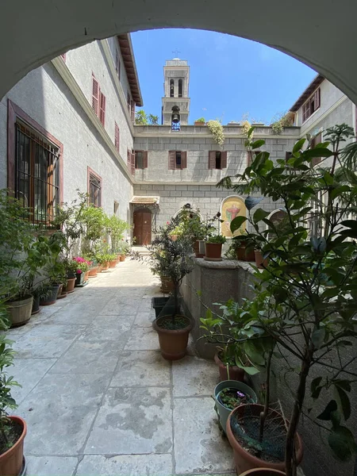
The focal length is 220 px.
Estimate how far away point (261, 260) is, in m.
1.780
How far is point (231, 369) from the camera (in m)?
1.854
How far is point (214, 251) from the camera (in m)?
2.490
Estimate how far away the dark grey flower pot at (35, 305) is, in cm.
343.6
